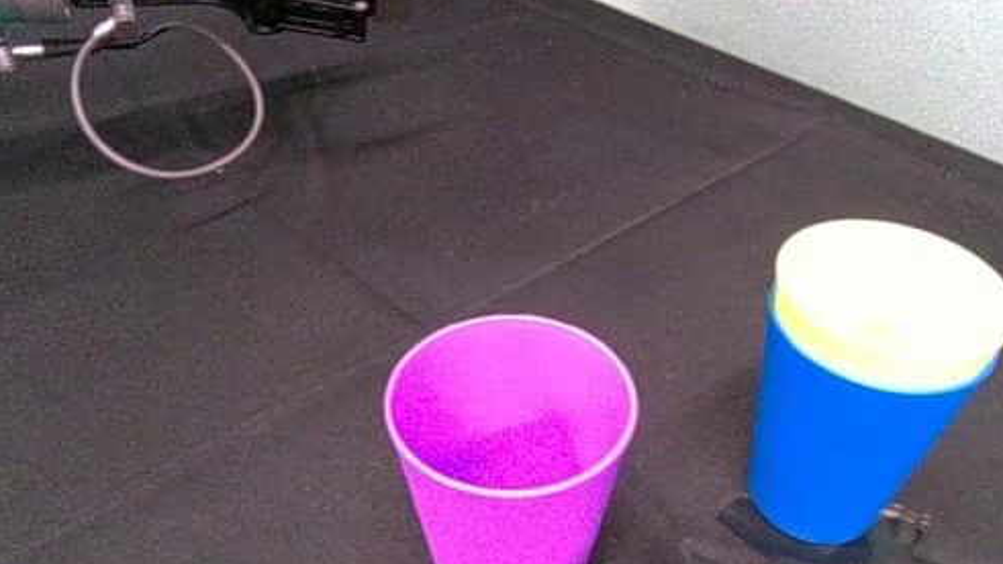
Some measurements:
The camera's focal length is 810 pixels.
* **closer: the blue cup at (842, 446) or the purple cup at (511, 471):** blue cup
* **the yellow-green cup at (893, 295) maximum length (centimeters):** 10.2
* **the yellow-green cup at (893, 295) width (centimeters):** 5.7
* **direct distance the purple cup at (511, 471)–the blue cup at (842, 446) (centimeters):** 10.3
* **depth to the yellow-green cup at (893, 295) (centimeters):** 22.2
